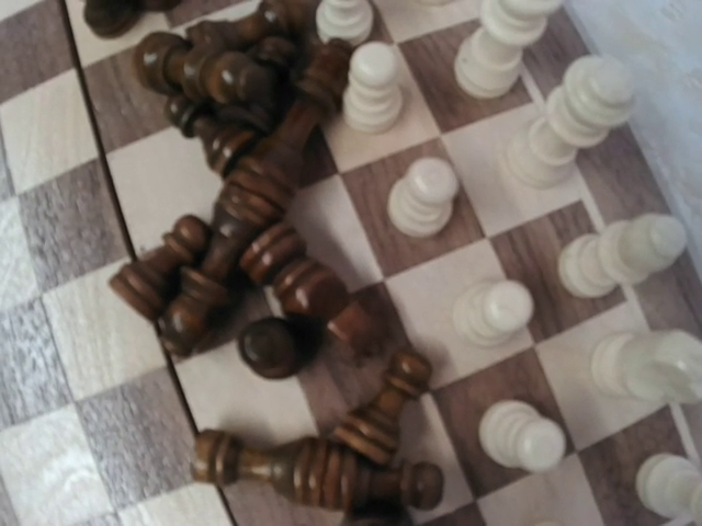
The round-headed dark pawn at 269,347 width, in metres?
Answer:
0.012 m.
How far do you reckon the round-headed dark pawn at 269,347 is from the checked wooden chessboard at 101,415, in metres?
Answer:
0.058 m.
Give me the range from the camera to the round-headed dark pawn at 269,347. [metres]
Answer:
0.114 m.
